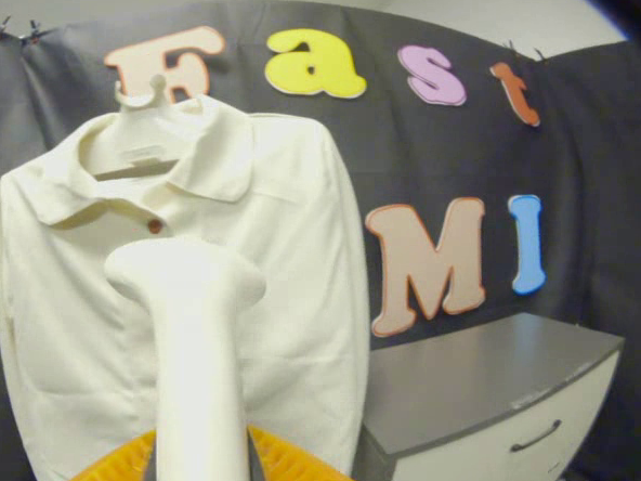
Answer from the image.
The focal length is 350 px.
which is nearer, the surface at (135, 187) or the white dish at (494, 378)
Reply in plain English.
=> No white dish in view, so I can't say.
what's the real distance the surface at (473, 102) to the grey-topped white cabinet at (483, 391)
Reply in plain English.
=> Taking depth into account, the surface at (473, 102) and the grey-topped white cabinet at (483, 391) are 83.5 cm apart.
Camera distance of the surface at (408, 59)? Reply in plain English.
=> The surface at (408, 59) is at a depth of 81.8 cm.
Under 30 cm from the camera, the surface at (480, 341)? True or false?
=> False
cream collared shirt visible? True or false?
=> True
